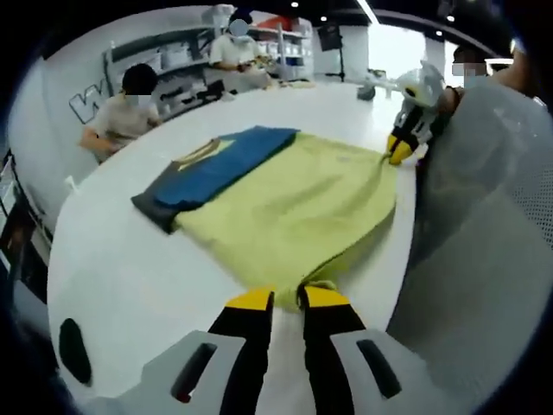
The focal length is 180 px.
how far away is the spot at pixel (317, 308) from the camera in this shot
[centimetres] 8.1 centimetres
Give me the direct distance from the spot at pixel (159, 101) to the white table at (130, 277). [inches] 112.3 inches
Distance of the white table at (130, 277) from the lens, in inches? 6.3 inches
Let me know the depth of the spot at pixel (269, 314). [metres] 0.082 metres
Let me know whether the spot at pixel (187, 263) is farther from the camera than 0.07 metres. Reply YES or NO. YES
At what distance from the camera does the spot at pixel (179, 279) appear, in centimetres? 16.2 centimetres
